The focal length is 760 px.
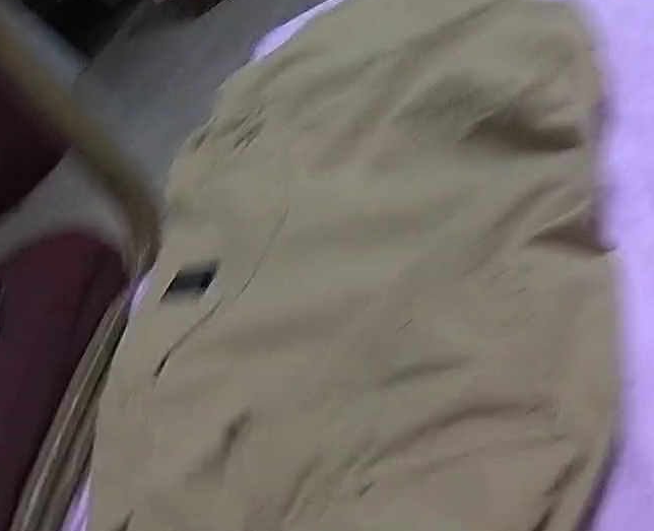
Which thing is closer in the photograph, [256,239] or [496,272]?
[496,272]

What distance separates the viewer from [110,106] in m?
2.615

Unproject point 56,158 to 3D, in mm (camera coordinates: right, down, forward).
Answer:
(-197, -83, 526)

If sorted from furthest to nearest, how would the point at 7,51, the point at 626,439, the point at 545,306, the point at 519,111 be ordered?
the point at 7,51 → the point at 519,111 → the point at 545,306 → the point at 626,439

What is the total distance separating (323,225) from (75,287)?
8.81 inches

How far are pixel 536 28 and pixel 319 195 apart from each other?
133 mm

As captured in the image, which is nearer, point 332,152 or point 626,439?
point 626,439

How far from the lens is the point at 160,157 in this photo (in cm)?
185.7

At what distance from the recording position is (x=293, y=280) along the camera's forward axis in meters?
0.339

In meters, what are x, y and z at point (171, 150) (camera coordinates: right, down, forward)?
(-0.385, -0.290, 1.835)

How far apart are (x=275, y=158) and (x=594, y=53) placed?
0.656ft

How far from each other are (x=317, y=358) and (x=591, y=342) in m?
0.114

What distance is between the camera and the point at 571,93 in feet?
0.912

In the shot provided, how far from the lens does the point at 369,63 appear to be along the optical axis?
432mm

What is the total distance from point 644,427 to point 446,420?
64mm

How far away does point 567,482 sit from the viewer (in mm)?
190

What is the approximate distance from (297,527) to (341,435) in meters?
0.035

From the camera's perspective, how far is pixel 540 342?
22.7 centimetres

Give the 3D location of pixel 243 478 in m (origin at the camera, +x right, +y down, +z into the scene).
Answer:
(-0.032, 0.079, 0.275)

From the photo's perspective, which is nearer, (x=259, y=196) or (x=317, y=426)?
(x=317, y=426)

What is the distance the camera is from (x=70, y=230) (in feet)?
1.764

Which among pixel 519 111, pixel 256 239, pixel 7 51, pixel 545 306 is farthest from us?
pixel 7 51

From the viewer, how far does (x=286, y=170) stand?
16.43 inches
